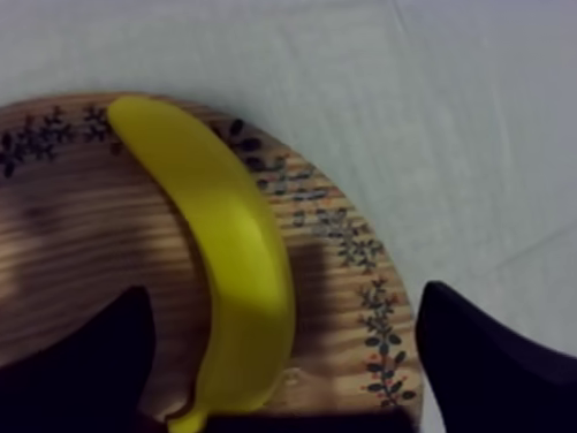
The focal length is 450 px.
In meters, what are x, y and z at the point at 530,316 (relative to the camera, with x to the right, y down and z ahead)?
(0.166, 0.068, 0.268)

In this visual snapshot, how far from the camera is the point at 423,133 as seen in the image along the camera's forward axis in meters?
0.26

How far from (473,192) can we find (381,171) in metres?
0.07

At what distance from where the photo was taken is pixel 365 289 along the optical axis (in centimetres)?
23.7

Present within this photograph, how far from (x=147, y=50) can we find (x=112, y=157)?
0.204 feet

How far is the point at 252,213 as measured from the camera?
192 mm

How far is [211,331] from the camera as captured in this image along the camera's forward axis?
0.20 metres

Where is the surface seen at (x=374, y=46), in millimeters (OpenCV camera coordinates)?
(53, -103, 253)

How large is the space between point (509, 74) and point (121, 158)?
0.26 m

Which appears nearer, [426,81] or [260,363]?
[260,363]

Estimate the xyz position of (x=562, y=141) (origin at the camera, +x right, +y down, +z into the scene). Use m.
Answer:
(0.210, -0.058, 0.291)

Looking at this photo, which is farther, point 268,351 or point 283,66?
point 283,66

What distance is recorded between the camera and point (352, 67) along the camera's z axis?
248 mm

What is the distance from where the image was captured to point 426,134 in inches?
10.08

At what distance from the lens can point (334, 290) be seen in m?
0.23

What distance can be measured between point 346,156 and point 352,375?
4.74 inches

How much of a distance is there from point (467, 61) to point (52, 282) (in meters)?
0.28

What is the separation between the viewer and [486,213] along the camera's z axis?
0.864 ft

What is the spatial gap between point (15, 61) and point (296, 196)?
170 mm

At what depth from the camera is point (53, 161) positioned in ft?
0.64

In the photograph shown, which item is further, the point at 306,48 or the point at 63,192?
the point at 306,48
